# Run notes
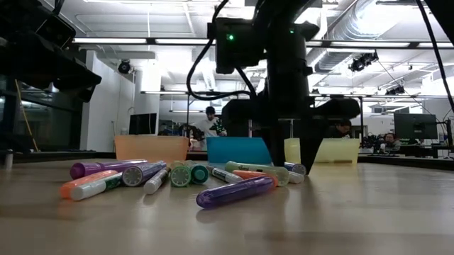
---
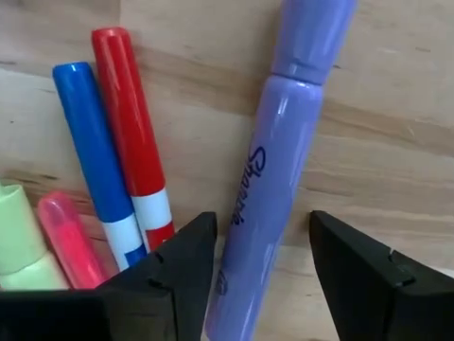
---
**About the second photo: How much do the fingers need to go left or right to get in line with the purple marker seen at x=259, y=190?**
0.3cm to the left

